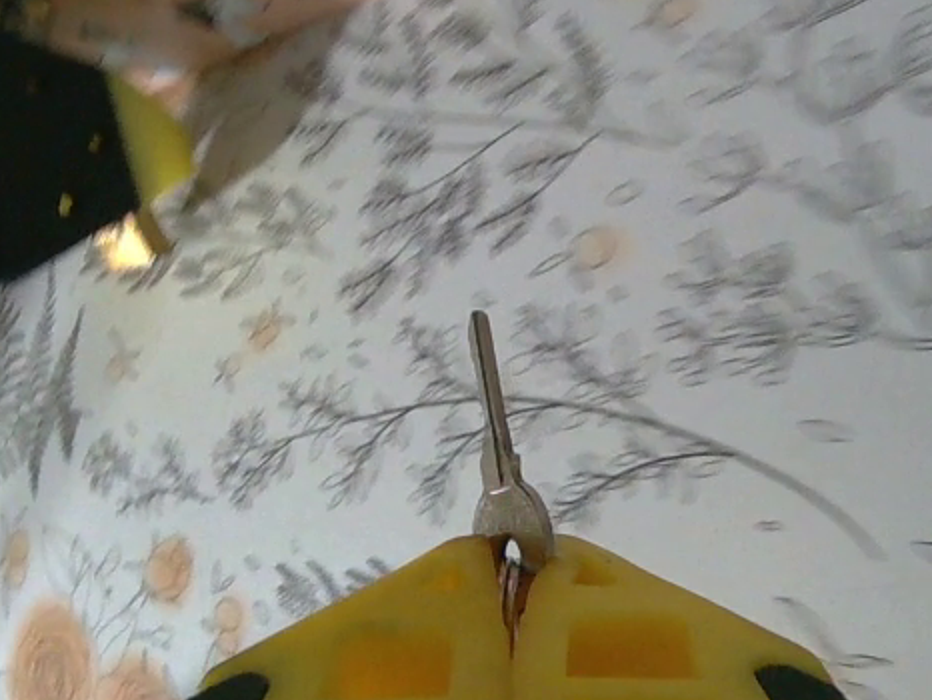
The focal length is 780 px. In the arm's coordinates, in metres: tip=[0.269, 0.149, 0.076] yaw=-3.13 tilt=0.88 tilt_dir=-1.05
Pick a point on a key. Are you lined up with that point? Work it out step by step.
Key: at (509, 511)
Going straight down, the gripper lands at: (678, 558)
Offset right in the image ≈ 0.004 m
Offset up in the image ≈ 0.009 m
Image right, in the arm's axes = (cos(yaw), sin(yaw)) = (cos(-3.13), sin(-3.13)) = (-1.000, -0.012)
Image up, in the arm's axes = (-sin(yaw), cos(yaw)) = (0.012, -1.000)
Move = offset right × image right + offset up × image up = 0.004 × (-1.000, -0.012) + 0.009 × (0.012, -1.000) = (-0.004, -0.009) m
Target = tip + move = (0.269, 0.149) + (-0.004, -0.009) = (0.265, 0.140) m
Length of the move = √((-0.004)² + (-0.009)²) = 0.010 m
Lined up (within 0.02 m)? 0.010 < 0.02, so yes
